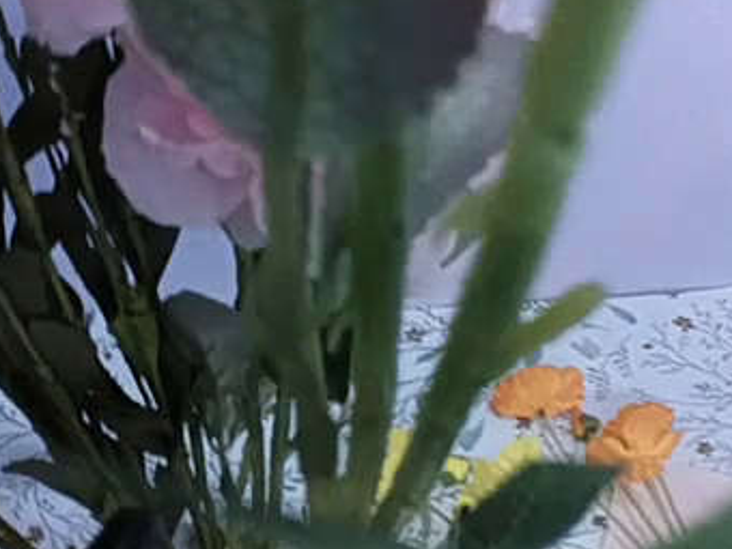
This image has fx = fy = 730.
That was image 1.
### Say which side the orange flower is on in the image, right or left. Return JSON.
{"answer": "right"}

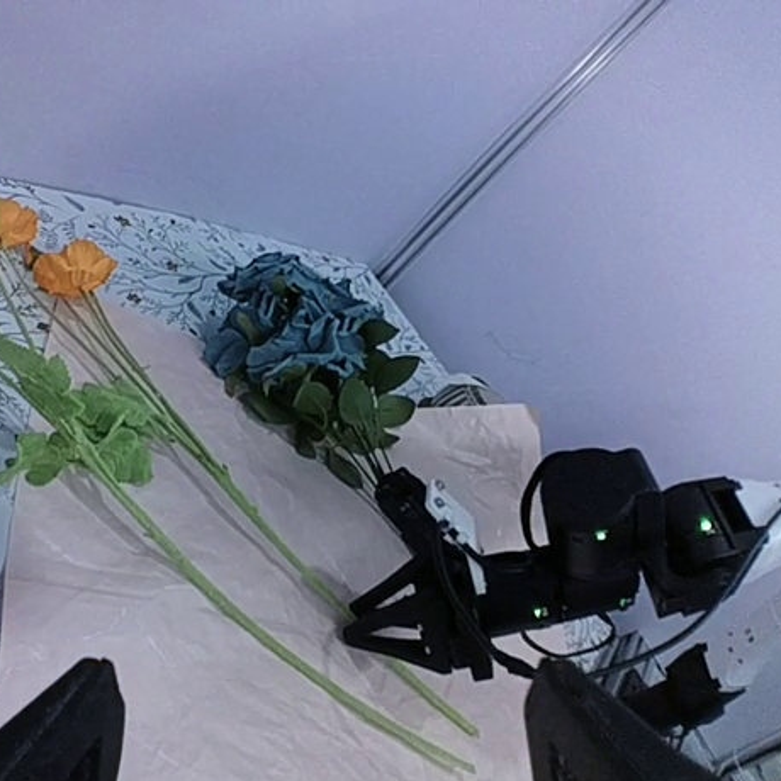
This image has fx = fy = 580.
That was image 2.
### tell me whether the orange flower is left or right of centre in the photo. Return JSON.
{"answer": "left"}

